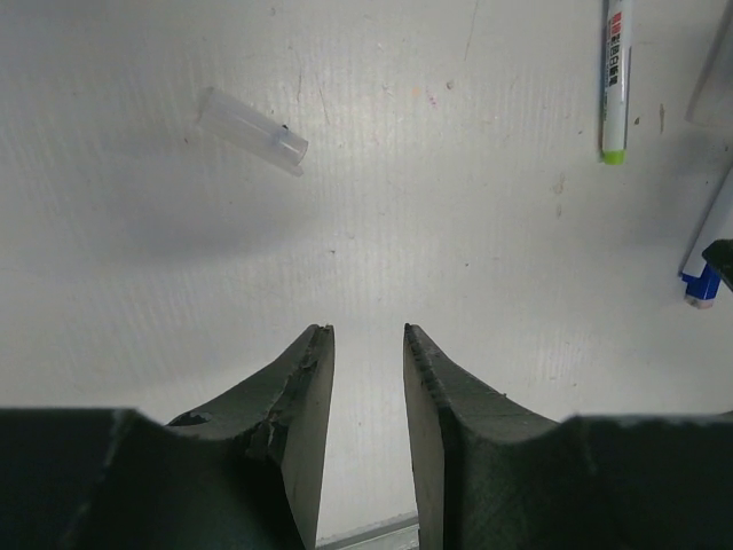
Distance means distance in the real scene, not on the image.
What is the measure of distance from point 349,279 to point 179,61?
0.112m

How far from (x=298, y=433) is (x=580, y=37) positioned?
0.707 ft

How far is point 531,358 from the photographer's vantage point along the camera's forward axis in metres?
0.270

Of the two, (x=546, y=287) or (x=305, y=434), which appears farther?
(x=546, y=287)

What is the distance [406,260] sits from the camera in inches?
8.65

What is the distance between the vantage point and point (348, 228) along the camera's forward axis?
205mm

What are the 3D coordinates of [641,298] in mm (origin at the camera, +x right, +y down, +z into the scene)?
(174, 12, 281)

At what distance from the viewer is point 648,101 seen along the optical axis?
0.229 meters

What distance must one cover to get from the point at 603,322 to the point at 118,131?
0.277 meters

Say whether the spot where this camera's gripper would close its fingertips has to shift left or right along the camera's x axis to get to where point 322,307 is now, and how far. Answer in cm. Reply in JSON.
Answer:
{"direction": "left", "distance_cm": 2.1}

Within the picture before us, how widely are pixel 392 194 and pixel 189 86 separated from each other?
93mm

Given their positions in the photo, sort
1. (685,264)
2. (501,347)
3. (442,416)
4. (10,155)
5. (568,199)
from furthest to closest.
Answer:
(685,264)
(501,347)
(568,199)
(10,155)
(442,416)

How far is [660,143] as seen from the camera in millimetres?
241

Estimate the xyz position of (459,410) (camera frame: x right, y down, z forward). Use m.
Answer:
(0.016, 0.023, 0.077)

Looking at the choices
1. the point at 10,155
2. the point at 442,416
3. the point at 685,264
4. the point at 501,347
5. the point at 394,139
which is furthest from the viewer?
the point at 685,264

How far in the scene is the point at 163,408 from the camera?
0.210 m

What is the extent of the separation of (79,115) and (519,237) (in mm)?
201

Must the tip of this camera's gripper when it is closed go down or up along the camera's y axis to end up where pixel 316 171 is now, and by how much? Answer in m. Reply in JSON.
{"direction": "up", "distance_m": 0.064}

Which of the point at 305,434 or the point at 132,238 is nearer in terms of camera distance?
the point at 305,434

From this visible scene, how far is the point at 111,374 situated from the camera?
19.6 cm

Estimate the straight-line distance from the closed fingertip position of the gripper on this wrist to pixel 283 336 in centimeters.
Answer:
7.7

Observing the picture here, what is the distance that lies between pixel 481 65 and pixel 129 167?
151 millimetres

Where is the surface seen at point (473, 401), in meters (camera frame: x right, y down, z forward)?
(0.020, 0.023, 0.083)

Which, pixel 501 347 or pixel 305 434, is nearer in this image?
pixel 305 434

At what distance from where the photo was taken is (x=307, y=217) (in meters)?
0.197

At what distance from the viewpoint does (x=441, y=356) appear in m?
0.111

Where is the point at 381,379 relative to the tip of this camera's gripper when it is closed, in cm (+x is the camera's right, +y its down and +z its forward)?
(0.8, 3.6, 9.3)
